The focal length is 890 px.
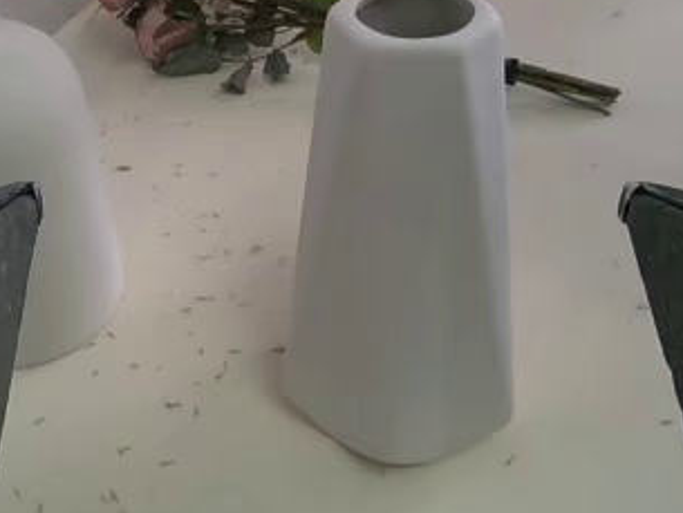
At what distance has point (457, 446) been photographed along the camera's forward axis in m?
0.29

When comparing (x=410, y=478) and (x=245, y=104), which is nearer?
(x=410, y=478)

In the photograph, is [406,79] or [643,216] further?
[406,79]

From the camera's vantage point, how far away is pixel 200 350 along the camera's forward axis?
1.060 feet

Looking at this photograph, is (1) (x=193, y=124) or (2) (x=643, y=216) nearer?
(2) (x=643, y=216)

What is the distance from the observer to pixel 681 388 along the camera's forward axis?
0.10 m

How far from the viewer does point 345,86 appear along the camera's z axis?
218 millimetres

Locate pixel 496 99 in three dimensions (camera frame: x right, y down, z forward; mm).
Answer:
(38, -39, 223)

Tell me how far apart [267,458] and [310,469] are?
1.4 cm

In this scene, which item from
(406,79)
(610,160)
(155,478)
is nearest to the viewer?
(406,79)

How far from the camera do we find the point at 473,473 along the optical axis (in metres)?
0.29

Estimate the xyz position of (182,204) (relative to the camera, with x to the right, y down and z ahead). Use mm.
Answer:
(-70, -22, 384)

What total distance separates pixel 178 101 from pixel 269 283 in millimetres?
143

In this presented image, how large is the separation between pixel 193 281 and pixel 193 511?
0.327 ft

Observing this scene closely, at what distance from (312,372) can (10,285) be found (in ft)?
0.63

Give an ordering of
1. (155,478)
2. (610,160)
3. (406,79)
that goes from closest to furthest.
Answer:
1. (406,79)
2. (155,478)
3. (610,160)

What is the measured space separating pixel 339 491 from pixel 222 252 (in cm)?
11.8

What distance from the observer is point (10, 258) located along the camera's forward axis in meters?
0.09

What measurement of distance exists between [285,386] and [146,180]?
0.468 ft

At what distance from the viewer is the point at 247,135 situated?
0.42m

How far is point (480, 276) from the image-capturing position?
249 mm

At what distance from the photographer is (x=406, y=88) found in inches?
8.35

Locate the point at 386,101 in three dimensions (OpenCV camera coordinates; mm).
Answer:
(11, -38, 214)
